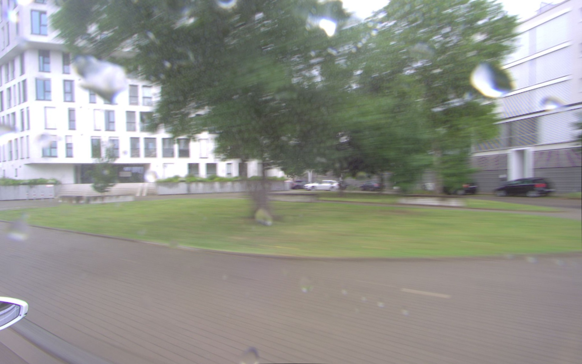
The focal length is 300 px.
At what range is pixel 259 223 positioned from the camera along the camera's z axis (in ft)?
31.3

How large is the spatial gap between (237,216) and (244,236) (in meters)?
3.52

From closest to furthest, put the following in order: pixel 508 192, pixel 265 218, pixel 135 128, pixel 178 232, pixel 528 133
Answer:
pixel 178 232 < pixel 265 218 < pixel 508 192 < pixel 528 133 < pixel 135 128

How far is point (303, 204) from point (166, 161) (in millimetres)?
26570

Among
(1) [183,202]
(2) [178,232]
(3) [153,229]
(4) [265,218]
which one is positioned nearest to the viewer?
(2) [178,232]

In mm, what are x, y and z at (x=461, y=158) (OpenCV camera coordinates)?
(9102, -1508, 15900)

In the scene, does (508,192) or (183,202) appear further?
(508,192)

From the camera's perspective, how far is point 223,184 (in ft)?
114

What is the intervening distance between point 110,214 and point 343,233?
408 inches

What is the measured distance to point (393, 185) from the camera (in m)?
11.0

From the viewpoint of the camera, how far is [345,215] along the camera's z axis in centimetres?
1092

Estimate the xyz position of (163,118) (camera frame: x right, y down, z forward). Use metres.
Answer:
(-3.36, -1.74, 7.84)

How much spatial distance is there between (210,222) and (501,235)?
792 cm

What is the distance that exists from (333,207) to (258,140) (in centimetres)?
703

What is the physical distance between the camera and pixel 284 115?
744 centimetres

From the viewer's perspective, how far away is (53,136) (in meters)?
32.4

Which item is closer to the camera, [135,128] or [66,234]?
[66,234]

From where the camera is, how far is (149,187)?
110 ft

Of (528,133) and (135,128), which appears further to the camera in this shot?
(135,128)

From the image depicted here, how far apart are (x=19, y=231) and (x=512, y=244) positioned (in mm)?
12927

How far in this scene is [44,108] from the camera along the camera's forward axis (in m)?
32.0

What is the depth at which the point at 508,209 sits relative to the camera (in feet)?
42.5

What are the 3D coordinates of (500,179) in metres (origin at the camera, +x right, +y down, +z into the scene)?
(20.70, -0.81, 29.53)
